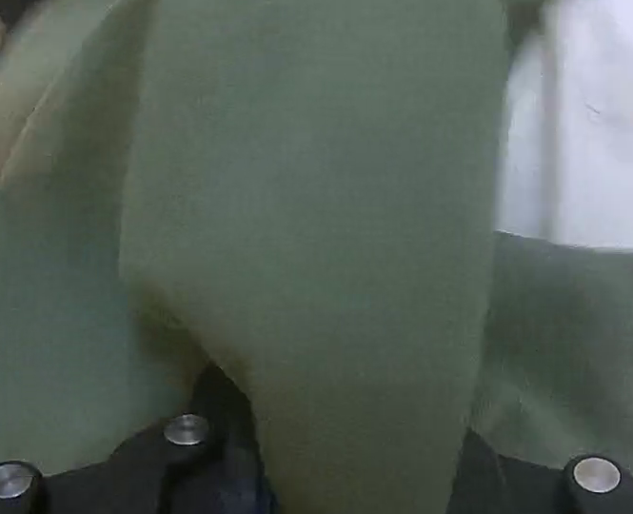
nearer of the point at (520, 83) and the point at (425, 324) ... the point at (425, 324)
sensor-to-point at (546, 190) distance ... 0.251 meters
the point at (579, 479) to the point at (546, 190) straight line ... 0.202 meters
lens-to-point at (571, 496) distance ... 0.069 meters
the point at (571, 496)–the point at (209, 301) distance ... 0.058 meters
